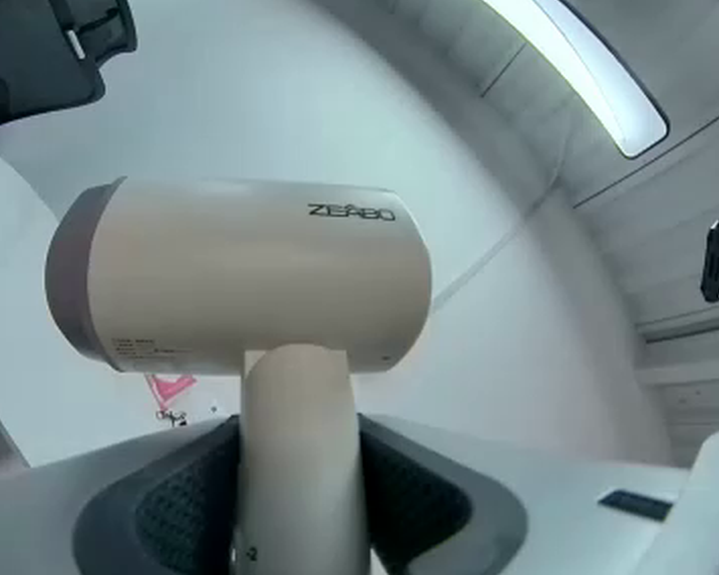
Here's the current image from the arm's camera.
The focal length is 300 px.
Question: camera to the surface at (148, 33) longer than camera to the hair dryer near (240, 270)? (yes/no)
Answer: yes

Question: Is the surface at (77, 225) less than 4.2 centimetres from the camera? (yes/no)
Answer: no

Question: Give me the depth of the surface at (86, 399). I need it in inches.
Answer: approx. 14.0 inches

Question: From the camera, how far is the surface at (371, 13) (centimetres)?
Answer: approx. 158.5 centimetres

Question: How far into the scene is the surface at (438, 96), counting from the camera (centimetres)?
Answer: approx. 142.0 centimetres

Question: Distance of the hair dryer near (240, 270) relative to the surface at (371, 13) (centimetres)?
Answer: approx. 231.4 centimetres

